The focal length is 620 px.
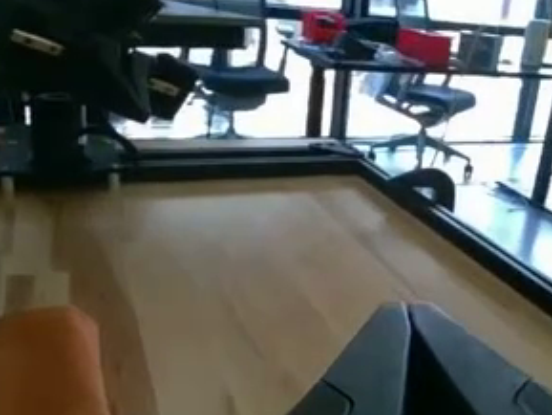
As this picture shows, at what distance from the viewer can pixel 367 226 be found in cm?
66.6

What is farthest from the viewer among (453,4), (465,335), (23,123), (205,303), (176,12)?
(453,4)

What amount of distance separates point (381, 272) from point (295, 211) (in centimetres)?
16.3

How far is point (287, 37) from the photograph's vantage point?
125.73 inches

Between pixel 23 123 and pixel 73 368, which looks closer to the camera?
pixel 73 368

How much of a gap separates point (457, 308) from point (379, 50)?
2368mm

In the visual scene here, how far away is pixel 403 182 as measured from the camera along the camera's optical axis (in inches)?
29.40

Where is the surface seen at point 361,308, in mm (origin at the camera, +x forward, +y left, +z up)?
(497, -71, -82)

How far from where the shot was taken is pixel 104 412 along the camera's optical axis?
0.349m

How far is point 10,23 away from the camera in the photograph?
0.510m

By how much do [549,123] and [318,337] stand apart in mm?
3343

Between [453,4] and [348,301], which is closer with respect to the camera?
[348,301]

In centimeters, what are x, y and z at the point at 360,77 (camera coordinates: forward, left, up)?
(393.3, -54.4, 82.3)

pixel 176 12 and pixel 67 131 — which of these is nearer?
pixel 67 131

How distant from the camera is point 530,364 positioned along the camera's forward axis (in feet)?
1.412

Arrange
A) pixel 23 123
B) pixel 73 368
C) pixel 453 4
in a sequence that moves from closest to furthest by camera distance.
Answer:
pixel 73 368, pixel 23 123, pixel 453 4

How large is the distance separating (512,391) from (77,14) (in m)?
0.543

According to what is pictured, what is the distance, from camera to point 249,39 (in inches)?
54.83

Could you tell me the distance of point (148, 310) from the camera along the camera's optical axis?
482 mm

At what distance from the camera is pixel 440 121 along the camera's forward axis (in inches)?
145.27

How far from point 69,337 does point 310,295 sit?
194mm

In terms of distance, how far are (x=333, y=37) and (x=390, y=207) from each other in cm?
225.6

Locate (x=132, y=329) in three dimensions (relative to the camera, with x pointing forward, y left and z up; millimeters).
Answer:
(458, 100, -88)
